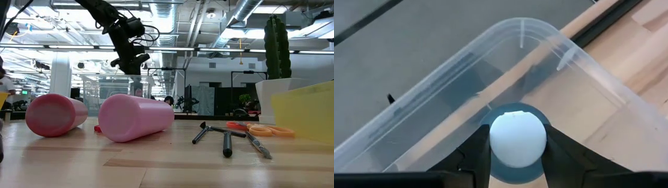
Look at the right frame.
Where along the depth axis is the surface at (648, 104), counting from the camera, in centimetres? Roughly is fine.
26 cm
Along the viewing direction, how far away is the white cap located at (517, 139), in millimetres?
89 mm
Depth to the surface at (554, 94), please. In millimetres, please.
272 mm
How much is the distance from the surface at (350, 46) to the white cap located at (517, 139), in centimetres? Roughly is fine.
181 cm
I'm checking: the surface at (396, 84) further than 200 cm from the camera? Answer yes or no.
no
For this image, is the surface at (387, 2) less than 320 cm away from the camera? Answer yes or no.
yes
